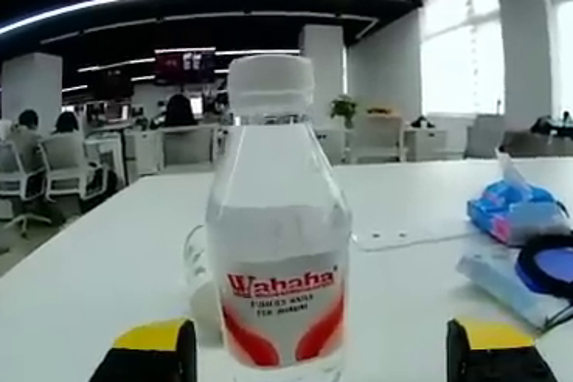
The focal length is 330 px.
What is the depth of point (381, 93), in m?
5.819
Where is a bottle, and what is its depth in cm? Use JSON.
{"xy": [278, 221], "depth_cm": 10.4}
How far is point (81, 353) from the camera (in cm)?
16.2
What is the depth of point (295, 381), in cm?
11.5
